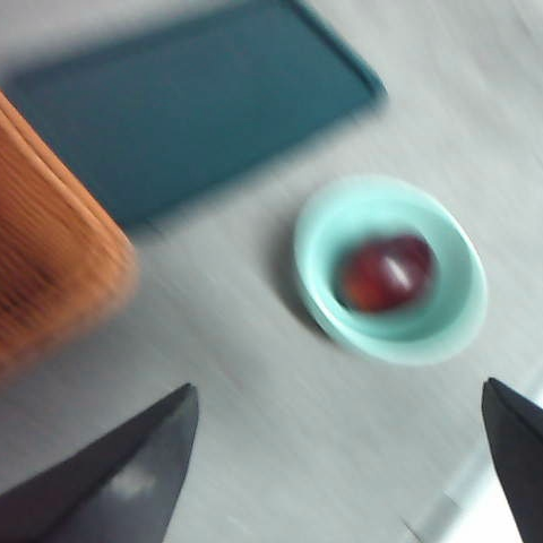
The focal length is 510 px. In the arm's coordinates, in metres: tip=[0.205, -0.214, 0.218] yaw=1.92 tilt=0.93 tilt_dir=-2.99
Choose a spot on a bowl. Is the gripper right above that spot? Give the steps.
Bowl: at (457, 317)
Spot straight below the gripper: (254, 502)
Offset right in the picture ≈ 0.112 m
Offset up in the picture ≈ 0.104 m
Picture right, in the arm's axes = (cos(yaw), sin(yaw)) = (cos(1.92), sin(1.92)) = (-0.342, 0.940)
Picture up, in the arm's axes = (-sin(yaw), cos(yaw)) = (-0.940, -0.342)
Move = offset right × picture right + offset up × picture up = 0.112 × (-0.342, 0.940) + 0.104 × (-0.940, -0.342) = (-0.136, 0.070) m
Target = tip + move = (0.205, -0.214) + (-0.136, 0.070) = (0.069, -0.144) m
Length of the move = √((-0.136)² + 0.070²) = 0.153 m
Lined up (within 0.02 m)? 0.153 ≥ 0.02, so no
